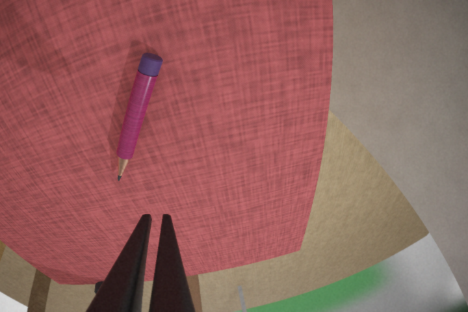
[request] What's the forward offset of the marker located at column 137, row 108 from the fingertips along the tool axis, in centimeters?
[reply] 7.5 cm
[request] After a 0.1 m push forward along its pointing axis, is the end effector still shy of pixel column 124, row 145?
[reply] no
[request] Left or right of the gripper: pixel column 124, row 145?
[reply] left
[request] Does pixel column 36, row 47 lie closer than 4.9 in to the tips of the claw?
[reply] no
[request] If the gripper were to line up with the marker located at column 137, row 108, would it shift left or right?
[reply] left
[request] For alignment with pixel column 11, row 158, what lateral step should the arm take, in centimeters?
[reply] 18.8 cm to the left
